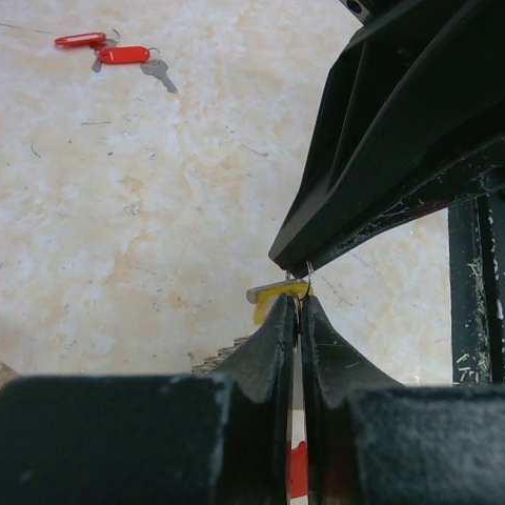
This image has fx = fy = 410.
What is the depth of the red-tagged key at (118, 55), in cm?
39.4
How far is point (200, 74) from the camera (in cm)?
42.1
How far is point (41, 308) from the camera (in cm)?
27.0
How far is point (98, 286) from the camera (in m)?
0.28
